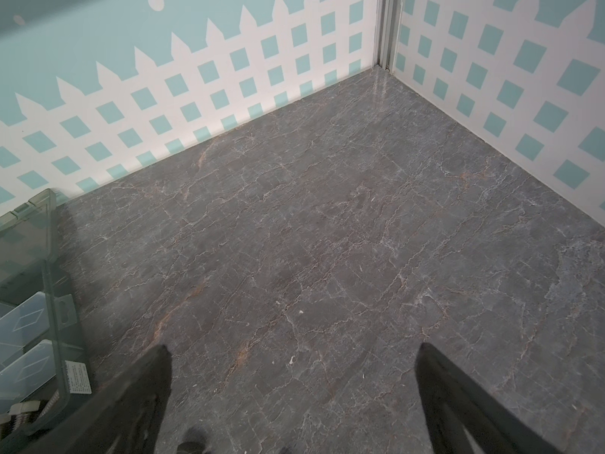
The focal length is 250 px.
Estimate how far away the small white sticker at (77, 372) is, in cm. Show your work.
True size ≈ 3.1 cm
Edge pixels: (76, 362), (80, 393)
Apparent size = sqrt((80 - 76)^2 + (393 - 362)^2) = 31 px
Distance from the camera = focal length * true size / apparent size = 250 * 3.1 / 31 = 25.0 cm
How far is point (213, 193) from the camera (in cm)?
41.6
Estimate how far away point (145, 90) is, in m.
0.437
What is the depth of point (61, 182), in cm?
47.9
